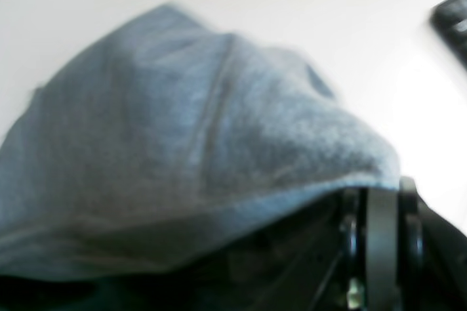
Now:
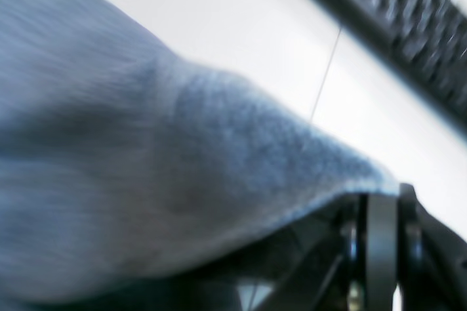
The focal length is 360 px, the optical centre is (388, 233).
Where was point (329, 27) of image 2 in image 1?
out of view
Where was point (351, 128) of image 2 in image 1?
out of view
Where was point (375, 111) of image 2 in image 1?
out of view
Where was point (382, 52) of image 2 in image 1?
out of view
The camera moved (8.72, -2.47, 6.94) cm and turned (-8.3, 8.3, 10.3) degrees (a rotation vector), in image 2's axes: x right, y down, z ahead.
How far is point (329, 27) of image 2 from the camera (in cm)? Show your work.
Match in image 1: out of view, so can't triangulate
Depth by eye ≈ 33.0 cm
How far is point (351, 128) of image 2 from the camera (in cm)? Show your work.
Match in image 1: out of view, so can't triangulate
Depth by eye ≈ 32.3 cm
